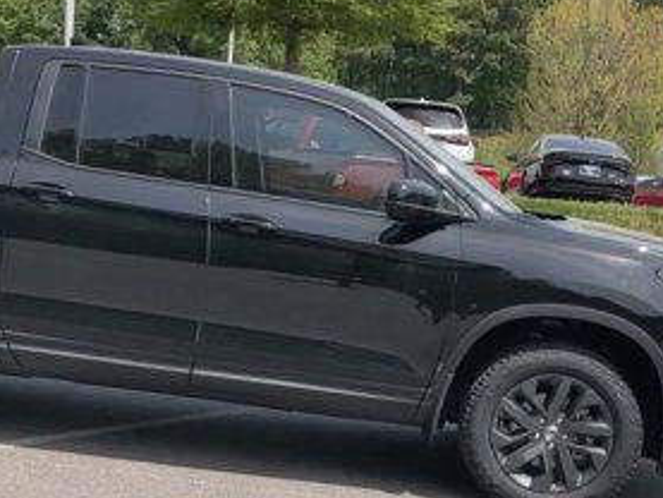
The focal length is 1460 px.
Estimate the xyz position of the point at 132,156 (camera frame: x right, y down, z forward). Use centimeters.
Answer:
(-90, -42, 662)

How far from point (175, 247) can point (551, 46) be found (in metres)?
45.3

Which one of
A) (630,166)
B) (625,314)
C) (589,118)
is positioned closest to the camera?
(625,314)

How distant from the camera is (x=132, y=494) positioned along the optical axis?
614 centimetres

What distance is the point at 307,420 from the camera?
8305mm

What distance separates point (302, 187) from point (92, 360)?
1.22 m

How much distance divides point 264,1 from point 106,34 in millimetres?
45223

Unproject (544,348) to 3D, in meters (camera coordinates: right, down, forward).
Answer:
(0.93, 0.44, 6.51)

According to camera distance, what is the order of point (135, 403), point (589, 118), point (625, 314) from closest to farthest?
point (625, 314) < point (135, 403) < point (589, 118)

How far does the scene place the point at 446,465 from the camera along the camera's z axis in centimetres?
738

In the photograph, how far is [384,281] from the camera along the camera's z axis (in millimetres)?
6423

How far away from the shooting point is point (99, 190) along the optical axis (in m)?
6.53

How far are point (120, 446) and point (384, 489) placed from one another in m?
1.32

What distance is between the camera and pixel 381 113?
6.62m

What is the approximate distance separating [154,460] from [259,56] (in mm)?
57913

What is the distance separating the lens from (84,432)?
7319 mm

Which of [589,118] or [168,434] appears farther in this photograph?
[589,118]

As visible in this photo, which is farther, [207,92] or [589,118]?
[589,118]

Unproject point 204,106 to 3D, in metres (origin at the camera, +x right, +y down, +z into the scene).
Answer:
(-0.58, -0.65, 6.65)

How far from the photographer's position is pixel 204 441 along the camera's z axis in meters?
7.37

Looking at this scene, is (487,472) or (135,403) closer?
(487,472)

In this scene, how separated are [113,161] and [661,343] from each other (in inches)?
100

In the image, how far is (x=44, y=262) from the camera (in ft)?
21.5
